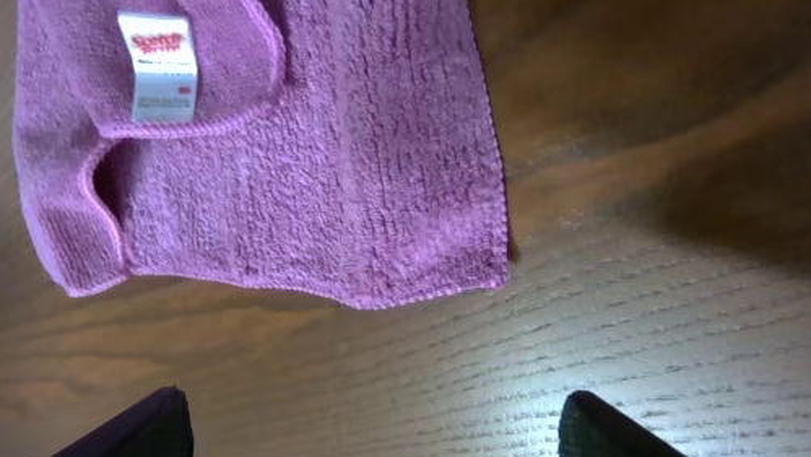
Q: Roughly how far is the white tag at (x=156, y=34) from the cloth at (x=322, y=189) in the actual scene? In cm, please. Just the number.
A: 7.0
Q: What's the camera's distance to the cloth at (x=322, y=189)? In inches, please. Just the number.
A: 6.6
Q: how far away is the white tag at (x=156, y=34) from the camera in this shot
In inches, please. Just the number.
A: 6.4
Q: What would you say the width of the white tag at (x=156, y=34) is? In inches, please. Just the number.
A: 0.9
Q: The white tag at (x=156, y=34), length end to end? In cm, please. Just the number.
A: 3.2
